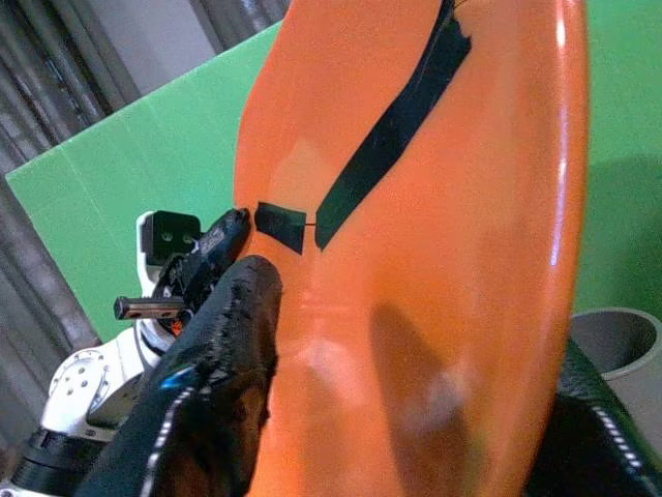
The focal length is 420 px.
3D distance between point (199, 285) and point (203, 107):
13.2 inches.
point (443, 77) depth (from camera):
3.6 inches.
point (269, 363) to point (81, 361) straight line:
12.3 inches.
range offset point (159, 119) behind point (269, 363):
17.7 inches.
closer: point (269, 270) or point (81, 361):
Point (269, 270).
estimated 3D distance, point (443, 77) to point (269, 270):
2.3 inches.
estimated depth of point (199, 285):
10.4 inches.
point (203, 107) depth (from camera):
20.7 inches.
